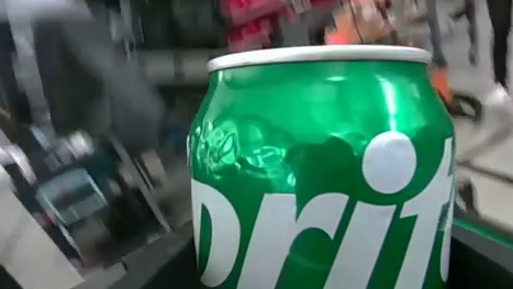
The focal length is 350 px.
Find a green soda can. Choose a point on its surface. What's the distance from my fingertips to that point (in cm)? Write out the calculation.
Where the fingertips would meet: at (314, 232), depth ~ 10.9 cm
Green soda can: at (321, 136), depth ~ 6.6 cm
Ahead = object depth - fingertip depth = 6.6 - 10.9 = -4.3 cm
Right of the fingertips ~ -0.3 cm
Down from the fingertips ~ -2.5 cm
Distance = sqrt(ahead**2 + right**2 + down**2) = sqrt((-4.3)**2 + (-0.3)**2 + (-2.5)**2) = 5.0 cm
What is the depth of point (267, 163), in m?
0.069
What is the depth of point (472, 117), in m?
2.721
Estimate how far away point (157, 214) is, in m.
2.724
